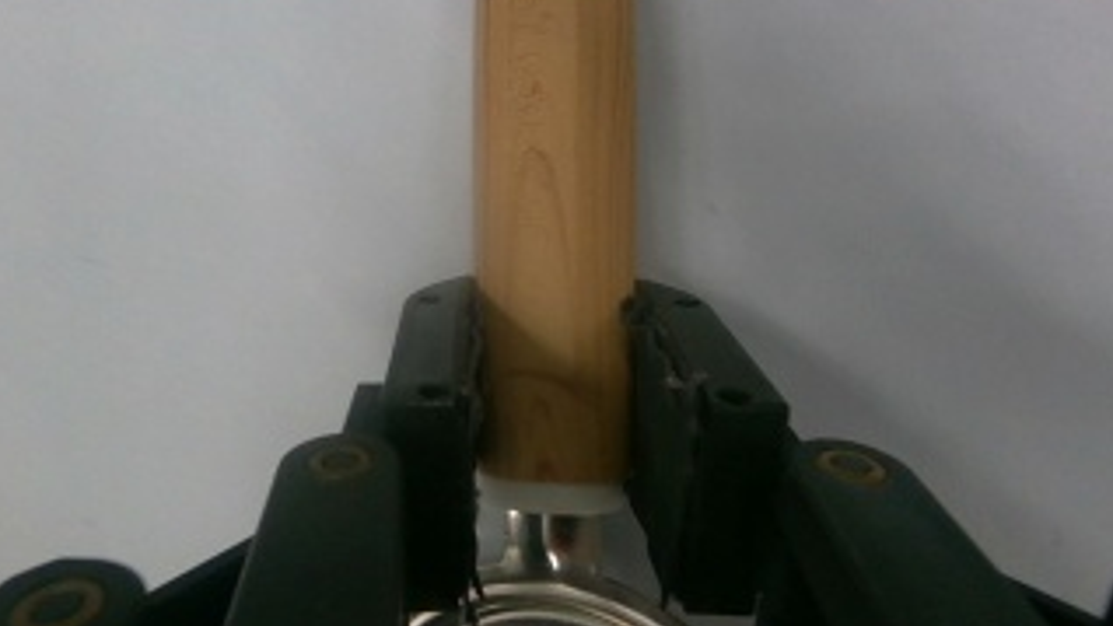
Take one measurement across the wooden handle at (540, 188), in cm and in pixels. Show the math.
Actual size ≈ 1.9 cm
Edges: (477, 188), (631, 188)
Apparent size = 631 - 477 = 154 px
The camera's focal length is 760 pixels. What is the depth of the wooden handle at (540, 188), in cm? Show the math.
Depth = focal length * actual size / apparent size = 760 * 1.9 / 154 = 9.4 cm
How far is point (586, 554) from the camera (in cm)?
9.1
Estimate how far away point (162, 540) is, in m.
0.124
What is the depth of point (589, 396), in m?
0.091
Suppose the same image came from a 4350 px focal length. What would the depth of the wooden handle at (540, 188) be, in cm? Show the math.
Depth = focal length * actual size / apparent size = 4350 * 1.9 / 154 = 53.7 cm
